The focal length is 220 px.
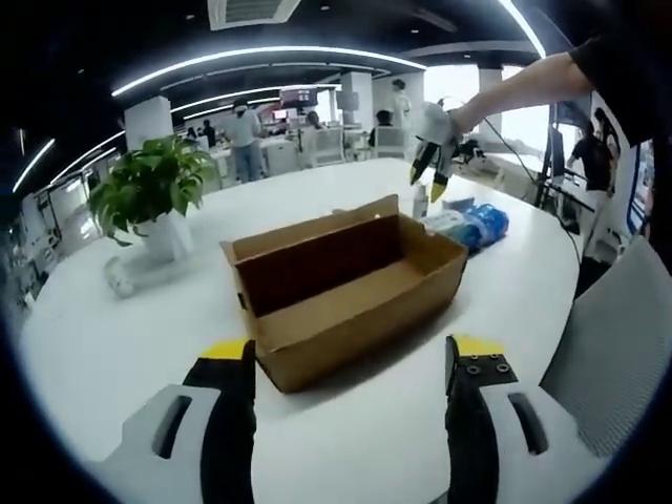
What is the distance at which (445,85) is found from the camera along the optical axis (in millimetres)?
4142

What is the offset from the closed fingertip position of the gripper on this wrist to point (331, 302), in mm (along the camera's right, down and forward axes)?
(-19, 41, 206)

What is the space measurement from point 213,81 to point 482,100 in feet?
20.062

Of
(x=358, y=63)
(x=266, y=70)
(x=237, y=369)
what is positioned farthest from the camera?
(x=358, y=63)

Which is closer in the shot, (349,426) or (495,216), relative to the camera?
(349,426)

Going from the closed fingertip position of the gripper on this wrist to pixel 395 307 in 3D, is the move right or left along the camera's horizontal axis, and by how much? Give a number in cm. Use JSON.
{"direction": "right", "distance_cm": 5.7}

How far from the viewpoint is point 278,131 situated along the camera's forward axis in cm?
482.2

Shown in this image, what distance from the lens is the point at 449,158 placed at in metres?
0.374

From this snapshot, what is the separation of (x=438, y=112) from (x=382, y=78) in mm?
7113

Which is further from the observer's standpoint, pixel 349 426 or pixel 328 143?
pixel 328 143

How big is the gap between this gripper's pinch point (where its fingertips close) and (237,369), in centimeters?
6.5

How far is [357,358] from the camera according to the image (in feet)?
0.793

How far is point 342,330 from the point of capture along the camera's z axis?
7.83 inches

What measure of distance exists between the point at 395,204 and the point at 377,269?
0.407 ft

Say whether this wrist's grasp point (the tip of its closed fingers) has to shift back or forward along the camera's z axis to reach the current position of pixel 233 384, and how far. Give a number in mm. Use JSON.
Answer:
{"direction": "back", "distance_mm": 60}

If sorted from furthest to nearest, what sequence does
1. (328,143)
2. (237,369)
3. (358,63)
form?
(358,63), (328,143), (237,369)

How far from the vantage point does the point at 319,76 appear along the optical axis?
528.6 cm

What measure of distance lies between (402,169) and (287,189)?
22.96 inches

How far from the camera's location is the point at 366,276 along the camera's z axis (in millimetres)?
377

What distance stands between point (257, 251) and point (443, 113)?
44.3 cm

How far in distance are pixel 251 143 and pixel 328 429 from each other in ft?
9.449

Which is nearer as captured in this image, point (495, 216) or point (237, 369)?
point (237, 369)

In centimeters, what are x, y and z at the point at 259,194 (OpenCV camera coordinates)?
(-33.2, -18.7, 80.9)

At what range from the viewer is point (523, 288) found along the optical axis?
1.025ft

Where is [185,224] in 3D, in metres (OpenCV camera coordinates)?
(-0.422, -0.049, 0.476)

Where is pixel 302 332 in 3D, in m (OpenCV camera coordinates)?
(-0.058, 0.123, 0.284)

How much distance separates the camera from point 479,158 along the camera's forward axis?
12.485 ft
